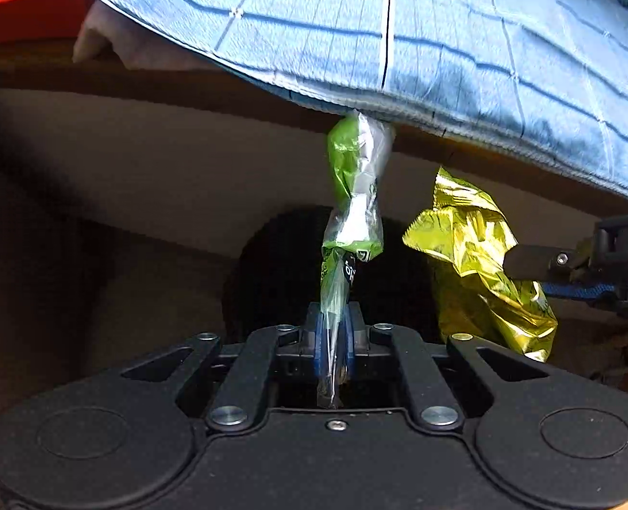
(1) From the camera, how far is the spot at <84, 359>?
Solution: about 71.3 cm
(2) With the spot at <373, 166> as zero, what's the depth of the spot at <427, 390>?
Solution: about -13.1 cm
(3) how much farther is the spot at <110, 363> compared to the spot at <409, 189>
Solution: about 34.2 cm
